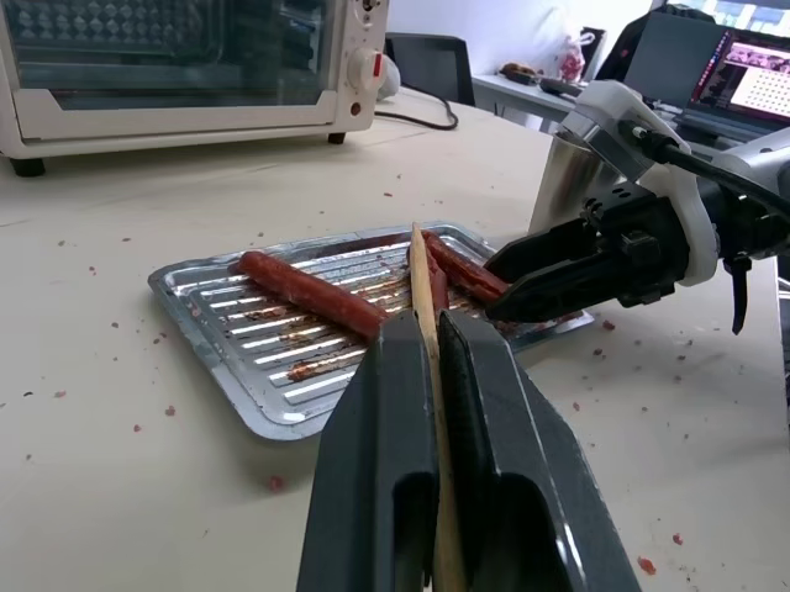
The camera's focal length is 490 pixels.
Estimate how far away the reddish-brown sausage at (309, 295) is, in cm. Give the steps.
Actual size ≈ 1.6 cm
Edges: (304, 308), (318, 279)
Apparent size = sqrt((318 - 304)^2 + (308 - 279)^2) = 32 px
Depth = focal length * actual size / apparent size = 490 * 1.6 / 32 = 24.5 cm
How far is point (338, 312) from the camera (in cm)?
23.9
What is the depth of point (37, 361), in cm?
19.3
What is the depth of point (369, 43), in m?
0.460
